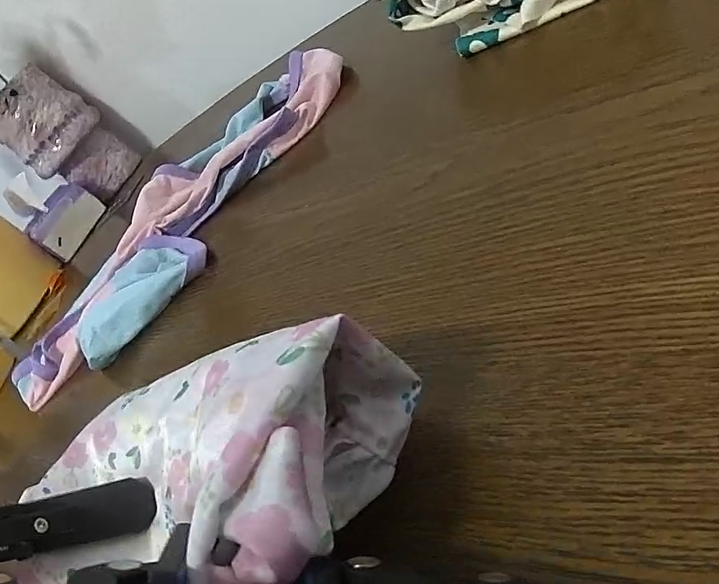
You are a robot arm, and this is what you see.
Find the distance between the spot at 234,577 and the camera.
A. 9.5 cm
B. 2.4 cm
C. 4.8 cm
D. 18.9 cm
A
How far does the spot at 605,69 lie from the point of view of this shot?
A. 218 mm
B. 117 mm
A
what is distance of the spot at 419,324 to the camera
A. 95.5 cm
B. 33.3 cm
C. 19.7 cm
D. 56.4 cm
C
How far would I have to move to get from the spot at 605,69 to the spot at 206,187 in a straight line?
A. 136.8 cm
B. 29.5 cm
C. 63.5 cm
B
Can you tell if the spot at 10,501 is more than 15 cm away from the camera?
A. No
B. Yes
B
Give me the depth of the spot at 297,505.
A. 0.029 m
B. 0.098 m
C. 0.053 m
B
